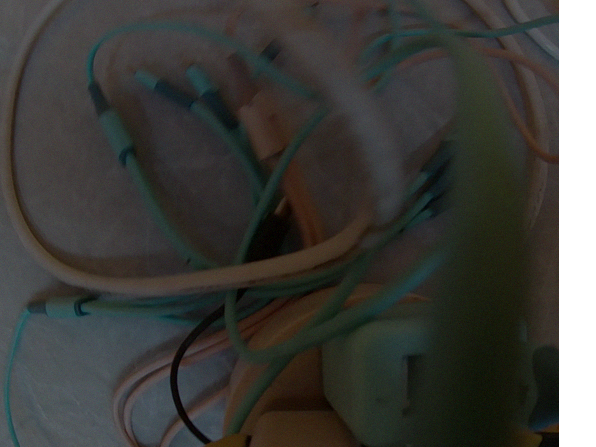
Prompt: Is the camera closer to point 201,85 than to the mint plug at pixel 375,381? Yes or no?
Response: No

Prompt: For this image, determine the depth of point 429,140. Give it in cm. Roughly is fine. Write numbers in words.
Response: Fourteen centimetres

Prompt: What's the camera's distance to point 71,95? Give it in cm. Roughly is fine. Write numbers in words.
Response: Sixteen centimetres

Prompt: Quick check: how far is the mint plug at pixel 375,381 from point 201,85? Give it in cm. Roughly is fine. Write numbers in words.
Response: Twelve centimetres

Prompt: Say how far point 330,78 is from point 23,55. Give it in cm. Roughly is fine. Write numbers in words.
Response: Seventeen centimetres

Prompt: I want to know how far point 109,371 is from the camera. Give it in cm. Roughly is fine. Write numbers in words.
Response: Fifteen centimetres

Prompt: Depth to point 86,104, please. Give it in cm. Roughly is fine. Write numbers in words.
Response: Fifteen centimetres

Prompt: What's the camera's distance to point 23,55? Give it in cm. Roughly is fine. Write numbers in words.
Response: Sixteen centimetres

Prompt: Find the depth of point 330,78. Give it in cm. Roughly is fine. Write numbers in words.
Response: Fifteen centimetres

